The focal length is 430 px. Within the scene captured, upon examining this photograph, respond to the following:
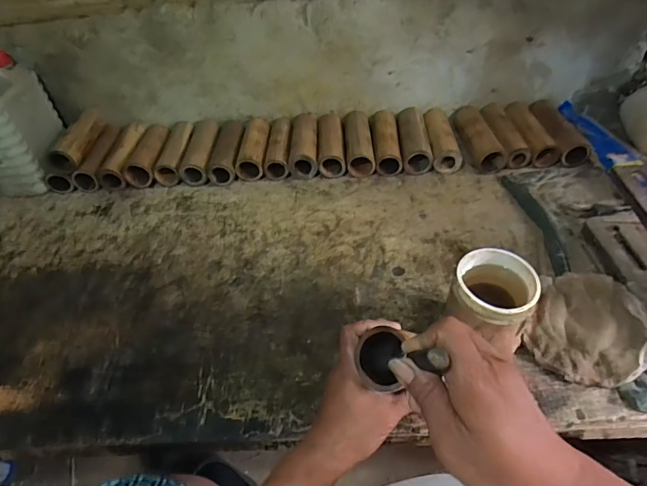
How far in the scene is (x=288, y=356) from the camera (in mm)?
600

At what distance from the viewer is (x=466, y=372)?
10.75 inches

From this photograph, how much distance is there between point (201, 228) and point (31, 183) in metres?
0.39

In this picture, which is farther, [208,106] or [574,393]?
[208,106]

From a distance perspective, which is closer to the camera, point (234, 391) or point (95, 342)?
point (234, 391)

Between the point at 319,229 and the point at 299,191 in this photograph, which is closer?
the point at 319,229

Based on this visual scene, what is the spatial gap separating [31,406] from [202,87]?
0.67m

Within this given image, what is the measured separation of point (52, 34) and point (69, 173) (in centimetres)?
27.3

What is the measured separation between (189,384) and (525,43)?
0.88 metres

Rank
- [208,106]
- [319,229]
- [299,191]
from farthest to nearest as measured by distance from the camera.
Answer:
[208,106]
[299,191]
[319,229]

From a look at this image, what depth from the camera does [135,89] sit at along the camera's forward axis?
0.93 m

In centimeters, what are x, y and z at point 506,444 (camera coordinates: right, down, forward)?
(10.9, 12.0, 25.7)

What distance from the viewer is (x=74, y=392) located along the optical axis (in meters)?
0.59

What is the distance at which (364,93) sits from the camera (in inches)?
36.74

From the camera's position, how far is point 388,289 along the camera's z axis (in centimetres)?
65.9

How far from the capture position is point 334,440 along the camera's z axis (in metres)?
0.39

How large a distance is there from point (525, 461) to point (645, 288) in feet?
1.48

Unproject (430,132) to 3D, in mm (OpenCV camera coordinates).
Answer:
(221, -228, 894)

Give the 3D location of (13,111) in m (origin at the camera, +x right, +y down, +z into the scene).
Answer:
(-0.575, -0.243, 0.798)

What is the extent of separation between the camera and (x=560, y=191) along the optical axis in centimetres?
78.7

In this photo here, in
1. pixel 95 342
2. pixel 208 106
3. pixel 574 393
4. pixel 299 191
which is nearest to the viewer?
pixel 574 393

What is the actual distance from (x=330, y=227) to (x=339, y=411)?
0.41 m

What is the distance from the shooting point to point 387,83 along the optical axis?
2.997ft
